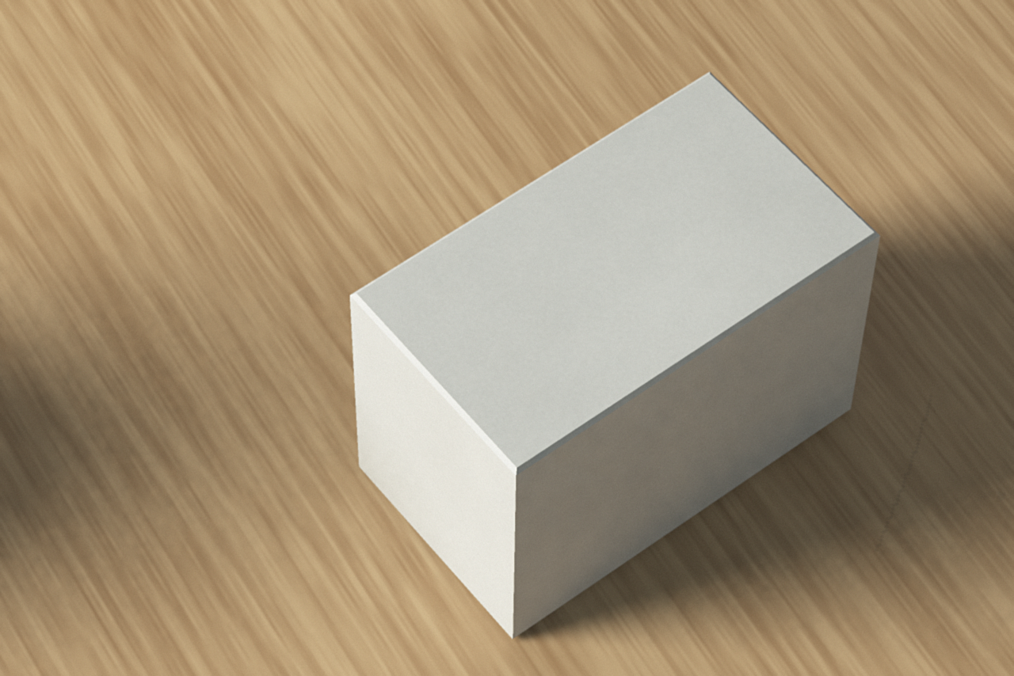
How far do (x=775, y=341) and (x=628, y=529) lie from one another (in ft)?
0.150

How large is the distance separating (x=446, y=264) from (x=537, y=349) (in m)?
0.024

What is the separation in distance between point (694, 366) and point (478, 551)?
5.4 cm

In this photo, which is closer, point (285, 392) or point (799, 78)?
point (285, 392)

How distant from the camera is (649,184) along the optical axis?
1.962ft

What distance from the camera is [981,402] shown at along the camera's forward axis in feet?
2.105

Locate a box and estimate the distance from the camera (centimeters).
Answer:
[610,350], 57.8 centimeters

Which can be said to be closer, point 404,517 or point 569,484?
point 569,484

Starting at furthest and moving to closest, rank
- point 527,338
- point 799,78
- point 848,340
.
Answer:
point 799,78 > point 848,340 > point 527,338

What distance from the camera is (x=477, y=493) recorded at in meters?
0.585

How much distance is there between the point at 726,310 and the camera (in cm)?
58.3

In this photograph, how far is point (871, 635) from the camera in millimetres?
613

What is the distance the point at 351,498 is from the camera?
628 mm

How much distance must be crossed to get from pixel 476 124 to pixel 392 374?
10.4cm

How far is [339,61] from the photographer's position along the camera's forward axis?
0.688 meters

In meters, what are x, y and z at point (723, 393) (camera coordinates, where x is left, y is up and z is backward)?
(-0.039, -0.010, -0.596)

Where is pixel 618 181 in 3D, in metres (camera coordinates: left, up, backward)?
(-0.020, 0.028, -0.598)

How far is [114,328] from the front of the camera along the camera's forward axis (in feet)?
2.132
